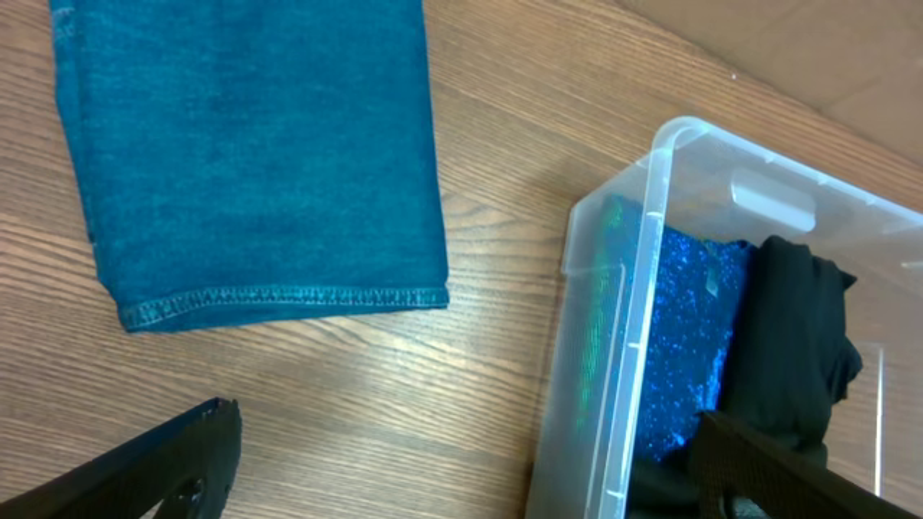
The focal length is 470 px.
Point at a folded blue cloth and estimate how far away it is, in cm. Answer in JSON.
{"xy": [247, 144], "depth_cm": 28.8}
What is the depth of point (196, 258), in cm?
27.7
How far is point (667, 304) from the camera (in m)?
0.365
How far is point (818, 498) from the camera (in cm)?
6.3
